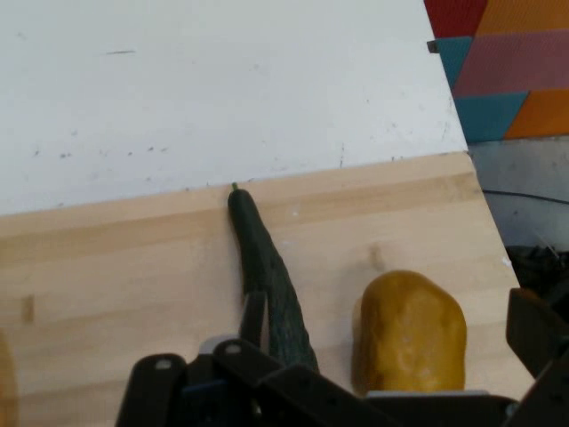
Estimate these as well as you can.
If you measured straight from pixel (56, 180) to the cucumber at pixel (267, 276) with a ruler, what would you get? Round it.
My estimate is 20 centimeters.

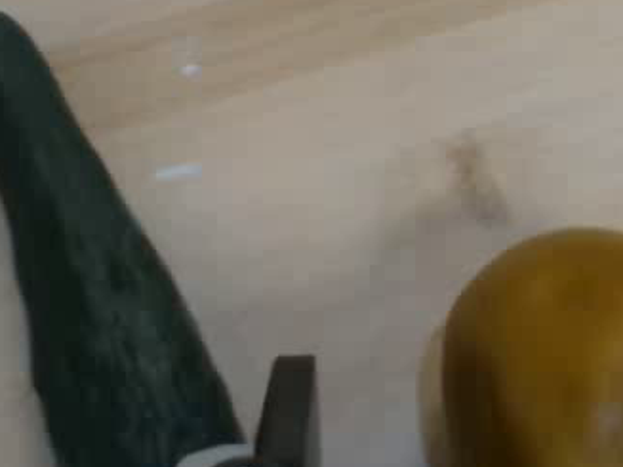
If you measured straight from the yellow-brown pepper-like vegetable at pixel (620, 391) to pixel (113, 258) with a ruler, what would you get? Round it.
My estimate is 10 centimeters.

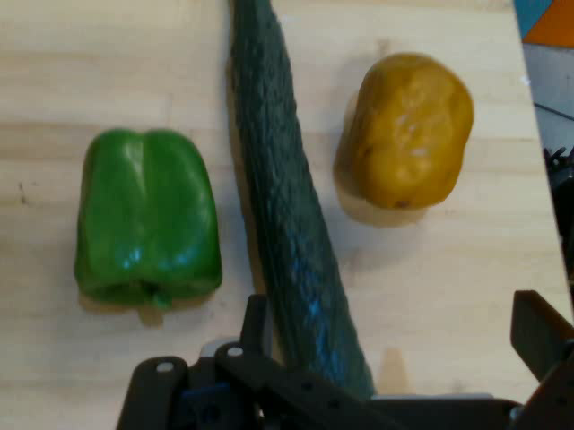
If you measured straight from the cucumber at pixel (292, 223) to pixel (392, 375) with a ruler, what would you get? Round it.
My estimate is 10 centimeters.

